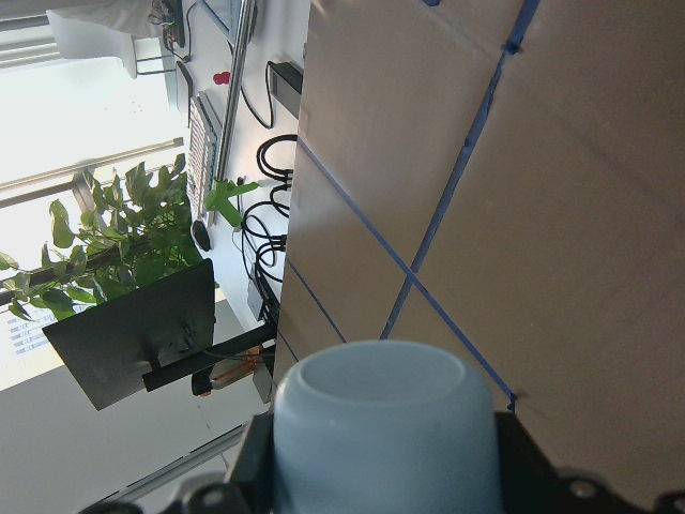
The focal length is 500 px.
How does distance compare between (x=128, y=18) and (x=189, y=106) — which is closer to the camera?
(x=189, y=106)

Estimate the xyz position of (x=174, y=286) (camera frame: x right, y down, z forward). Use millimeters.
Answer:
(-334, 58, 979)

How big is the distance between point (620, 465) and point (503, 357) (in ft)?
0.387

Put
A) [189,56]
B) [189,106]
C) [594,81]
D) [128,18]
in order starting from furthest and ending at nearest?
1. [128,18]
2. [189,106]
3. [189,56]
4. [594,81]

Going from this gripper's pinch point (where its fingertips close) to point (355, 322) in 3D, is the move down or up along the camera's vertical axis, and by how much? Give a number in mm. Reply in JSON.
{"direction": "down", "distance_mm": 32}

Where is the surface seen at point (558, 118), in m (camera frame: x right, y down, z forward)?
(0.135, -0.088, 0.316)

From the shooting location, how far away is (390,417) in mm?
110

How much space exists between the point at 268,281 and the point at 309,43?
28.27 inches

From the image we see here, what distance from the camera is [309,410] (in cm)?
11.6

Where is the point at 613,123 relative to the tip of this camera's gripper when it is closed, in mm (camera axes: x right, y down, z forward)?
(144, -135, 127)

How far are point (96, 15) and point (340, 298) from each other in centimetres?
115.5

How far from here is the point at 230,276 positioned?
146.4cm

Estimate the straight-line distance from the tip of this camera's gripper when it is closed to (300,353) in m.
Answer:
0.790

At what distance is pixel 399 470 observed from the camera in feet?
0.354

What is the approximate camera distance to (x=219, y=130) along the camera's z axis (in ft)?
3.518

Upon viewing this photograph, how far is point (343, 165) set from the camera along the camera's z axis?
21.96 inches

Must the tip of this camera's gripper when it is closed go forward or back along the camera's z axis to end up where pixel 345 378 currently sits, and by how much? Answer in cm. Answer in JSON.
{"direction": "back", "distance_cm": 3.2}

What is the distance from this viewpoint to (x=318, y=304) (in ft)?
2.527

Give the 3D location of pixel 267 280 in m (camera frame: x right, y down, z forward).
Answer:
(-0.182, 0.054, 1.165)

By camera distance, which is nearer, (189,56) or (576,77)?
(576,77)

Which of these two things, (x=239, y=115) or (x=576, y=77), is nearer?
(x=576, y=77)

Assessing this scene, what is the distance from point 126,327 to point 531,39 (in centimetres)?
90.9

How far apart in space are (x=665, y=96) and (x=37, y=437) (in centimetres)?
267.9

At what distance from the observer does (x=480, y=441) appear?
11.7 centimetres

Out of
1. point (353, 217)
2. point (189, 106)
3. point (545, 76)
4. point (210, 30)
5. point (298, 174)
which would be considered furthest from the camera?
point (189, 106)

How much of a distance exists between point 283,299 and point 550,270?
60.2 centimetres

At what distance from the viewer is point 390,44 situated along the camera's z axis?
1.386ft
